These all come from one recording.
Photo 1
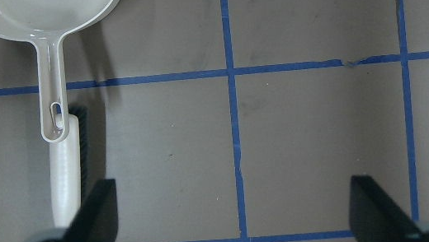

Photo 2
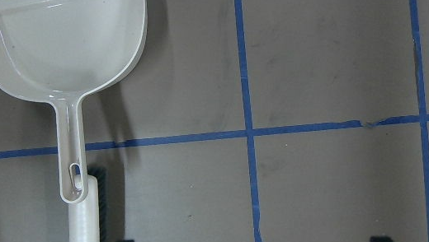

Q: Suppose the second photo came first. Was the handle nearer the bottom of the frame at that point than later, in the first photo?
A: Yes
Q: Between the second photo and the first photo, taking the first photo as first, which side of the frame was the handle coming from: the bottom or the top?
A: The top
